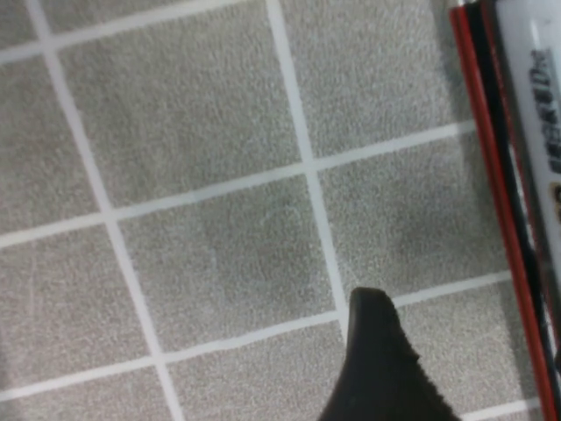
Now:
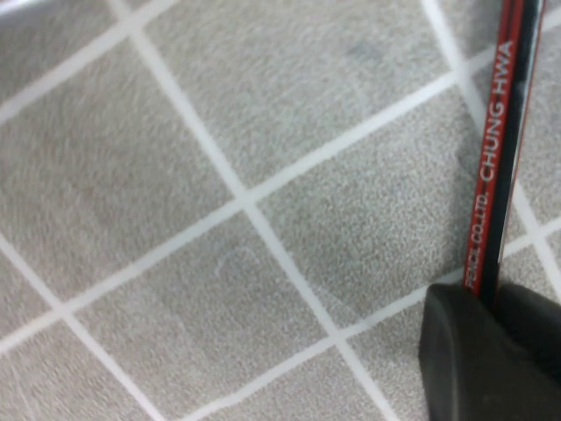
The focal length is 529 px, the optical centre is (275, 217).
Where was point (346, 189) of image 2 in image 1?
[396, 183]
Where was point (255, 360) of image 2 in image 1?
[265, 312]
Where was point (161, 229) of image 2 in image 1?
[229, 168]
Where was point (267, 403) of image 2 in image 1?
[261, 356]
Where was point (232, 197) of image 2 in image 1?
[299, 160]
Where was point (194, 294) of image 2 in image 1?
[234, 236]
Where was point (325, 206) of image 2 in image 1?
[374, 193]
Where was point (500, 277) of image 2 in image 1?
moved
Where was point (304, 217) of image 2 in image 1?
[354, 196]
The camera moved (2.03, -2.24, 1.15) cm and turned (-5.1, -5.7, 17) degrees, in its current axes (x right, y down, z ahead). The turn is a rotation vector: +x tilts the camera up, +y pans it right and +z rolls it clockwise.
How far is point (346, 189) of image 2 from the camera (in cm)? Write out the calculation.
Match in image 1: (396, 183)
Lens distortion: small
With the camera's turn undone = (396, 183) rotated by (5.1, 5.7, -17) degrees = (431, 91)
Disparity in y = 91 - 189 = -98 px
Pixels from centre = 91 - 217 = -126 px
Depth = (focal length * move down - pixels from centre * move ahead) / disparity = (529 * (-2.24) - (-126) * 1.15) / (-98) = (-1184.96 - (-144.9)) / (-98) = -1040.06 / (-98) = 10.6 cm
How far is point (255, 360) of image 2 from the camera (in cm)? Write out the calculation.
Match in image 1: (265, 312)
Lens distortion: small
With the camera's turn undone = (265, 312) rotated by (5.1, 5.7, -17) degrees = (338, 256)
Disparity in y = 256 - 360 = -104 px
Pixels from centre = 256 - 217 = 39 px
Depth = (focal length * move down - pixels from centre * move ahead) / disparity = (529 * (-2.24) - 39 * 1.15) / (-104) = (-1184.96 - 44.85) / (-104) = -1229.81 / (-104) = 11.8 cm
